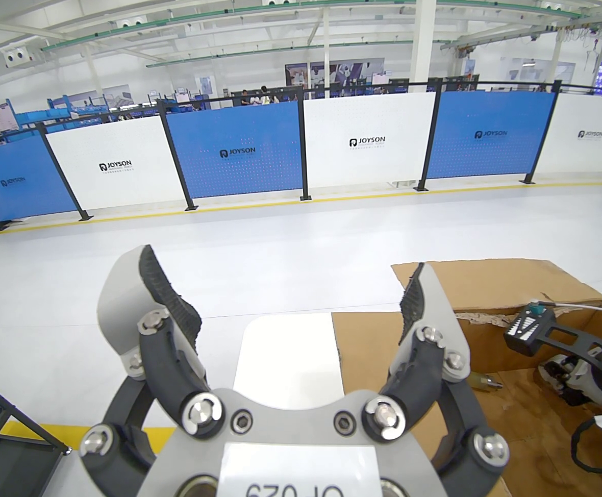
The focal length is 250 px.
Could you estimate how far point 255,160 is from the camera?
9.091ft

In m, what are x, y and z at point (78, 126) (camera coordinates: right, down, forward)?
(-2.511, -1.381, 2.520)

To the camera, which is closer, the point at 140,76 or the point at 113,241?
the point at 113,241

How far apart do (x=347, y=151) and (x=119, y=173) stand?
262.9cm

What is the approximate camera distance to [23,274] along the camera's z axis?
6.195 feet

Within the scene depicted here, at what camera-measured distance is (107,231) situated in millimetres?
2491

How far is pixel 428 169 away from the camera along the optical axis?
9.732 ft

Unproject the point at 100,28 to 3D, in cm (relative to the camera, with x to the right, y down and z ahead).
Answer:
(-624.1, -688.0, 675.3)

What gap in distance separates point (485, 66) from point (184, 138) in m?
11.865

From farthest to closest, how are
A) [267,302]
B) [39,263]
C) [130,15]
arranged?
[130,15], [39,263], [267,302]

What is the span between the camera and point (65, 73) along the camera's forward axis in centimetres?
750.8

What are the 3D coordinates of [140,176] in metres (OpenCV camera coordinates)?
(-1.855, -0.838, 2.706)

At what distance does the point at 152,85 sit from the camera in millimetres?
8279

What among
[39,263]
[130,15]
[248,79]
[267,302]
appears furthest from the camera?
[248,79]

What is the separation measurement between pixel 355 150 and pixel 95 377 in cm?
294.3

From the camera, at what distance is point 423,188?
3.079 meters

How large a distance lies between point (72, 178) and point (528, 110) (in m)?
5.317

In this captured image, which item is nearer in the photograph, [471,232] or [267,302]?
[267,302]

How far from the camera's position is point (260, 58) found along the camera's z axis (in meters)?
8.295

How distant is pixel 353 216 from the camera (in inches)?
100.40

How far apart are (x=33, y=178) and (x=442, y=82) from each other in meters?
4.729

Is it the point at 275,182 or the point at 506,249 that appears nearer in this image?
the point at 506,249

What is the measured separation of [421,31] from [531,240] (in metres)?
2.293
